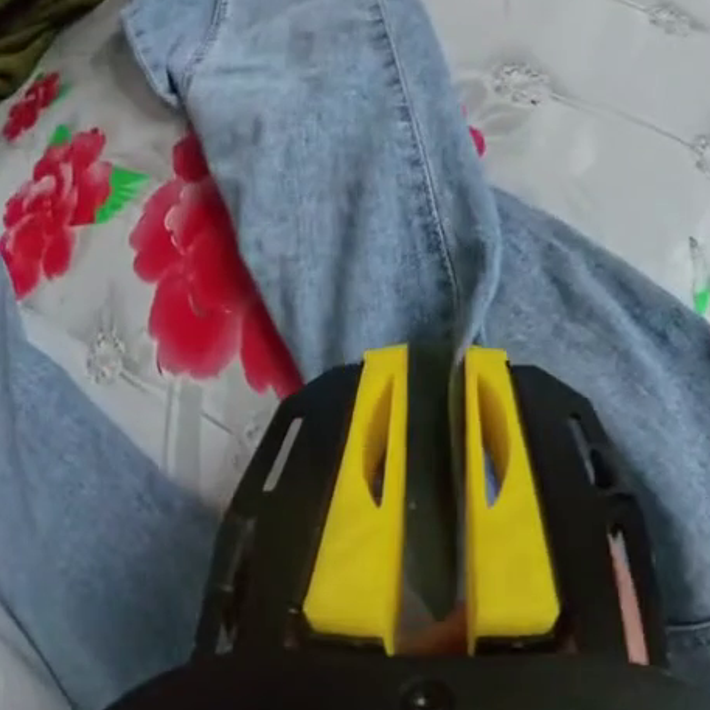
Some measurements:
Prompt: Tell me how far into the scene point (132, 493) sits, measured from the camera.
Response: 21.3 centimetres

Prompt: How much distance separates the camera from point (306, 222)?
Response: 19.5 centimetres

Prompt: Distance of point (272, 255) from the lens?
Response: 19.6 centimetres

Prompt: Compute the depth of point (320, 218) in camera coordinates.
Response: 19.4 centimetres

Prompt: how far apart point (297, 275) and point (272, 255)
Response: 1.7 centimetres

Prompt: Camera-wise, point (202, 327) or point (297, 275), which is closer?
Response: Point (297, 275)

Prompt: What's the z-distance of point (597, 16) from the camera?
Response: 20.7 centimetres

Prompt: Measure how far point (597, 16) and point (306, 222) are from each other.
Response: 23.8 centimetres

